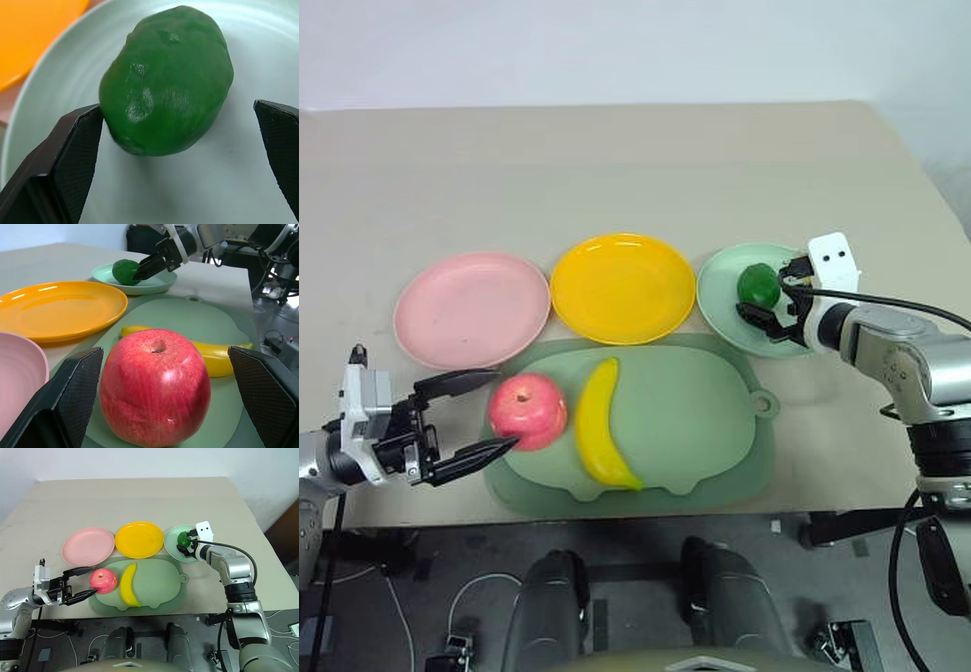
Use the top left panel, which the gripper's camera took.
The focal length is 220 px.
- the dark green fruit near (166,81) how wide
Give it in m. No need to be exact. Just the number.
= 0.05
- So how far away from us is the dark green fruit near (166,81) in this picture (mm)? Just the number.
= 79
